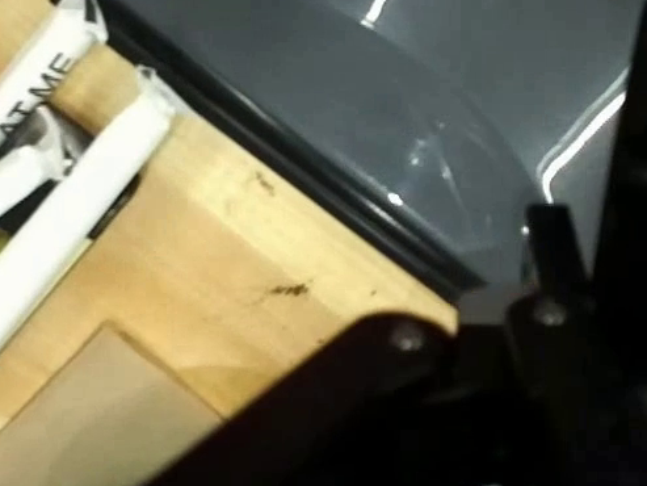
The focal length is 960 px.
Could you check if the surface at (88, 113) is closer to the camera than 20 centimetres?
no
Please report the distance between the lens and the surface at (209, 1). (in centimeters) Leave out the unit.
32.0
Is the surface at (520, 46) or is the surface at (230, 386) the farther one from the camera?
surface at (230, 386)
Say the depth of the surface at (8, 252). (in centimeters) Leave out the unit.
31.7
depth of the surface at (184, 19)
(in centimeters) Leave out the unit.
32.2
More than 60 centimetres between the camera and the surface at (118, 32)?
no
What's the 3D distance the surface at (88, 113) to the surface at (209, 1)? (in centimeters) Leave out the unit.
5.8
